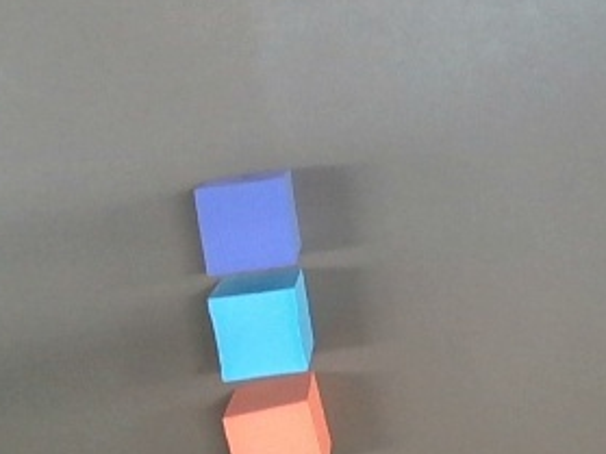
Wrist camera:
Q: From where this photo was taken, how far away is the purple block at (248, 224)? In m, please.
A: I'd estimate 0.56 m.
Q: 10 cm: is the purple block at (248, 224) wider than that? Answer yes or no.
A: No
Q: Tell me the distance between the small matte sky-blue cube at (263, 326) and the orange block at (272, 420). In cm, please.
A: Close to 7 cm.
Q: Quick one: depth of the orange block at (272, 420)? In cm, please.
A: Roughly 59 cm.
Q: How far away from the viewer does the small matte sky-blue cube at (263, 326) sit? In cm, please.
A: Its depth is about 58 cm.
